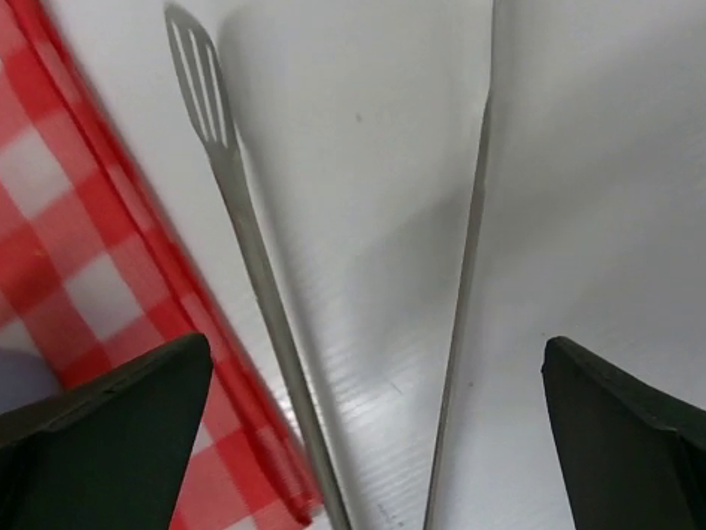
Estimate depth: pixel (344, 436). Measure in metres. Round it.

0.25

whether pixel (138, 12) is farther from the viewer than pixel (614, 14)
Reply YES or NO.

YES

Say the depth of pixel (229, 260). Measure in metres. Round it.

0.26

Camera distance of pixel (3, 379) (metres)? Round it.

0.24

Camera distance of pixel (596, 157) (metres)? Round it.

0.23

How far away does pixel (290, 479) sit from the point where this was shot (metres)? Round it.

0.24

